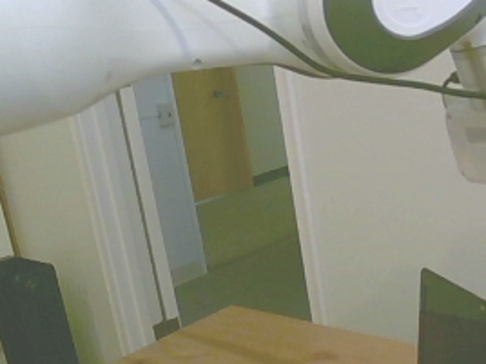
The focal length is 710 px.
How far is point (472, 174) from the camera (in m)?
0.593
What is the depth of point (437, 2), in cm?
41.4
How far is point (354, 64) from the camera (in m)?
0.427
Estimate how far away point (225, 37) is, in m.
0.501
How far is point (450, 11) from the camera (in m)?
0.417
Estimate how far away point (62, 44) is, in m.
0.371
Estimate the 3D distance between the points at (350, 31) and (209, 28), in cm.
13.0
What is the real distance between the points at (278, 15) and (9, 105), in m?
0.198
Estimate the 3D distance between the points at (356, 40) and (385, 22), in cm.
2.0
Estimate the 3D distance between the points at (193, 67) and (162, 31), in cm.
3.4
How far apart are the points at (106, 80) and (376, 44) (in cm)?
16.6
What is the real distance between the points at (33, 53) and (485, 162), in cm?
34.4
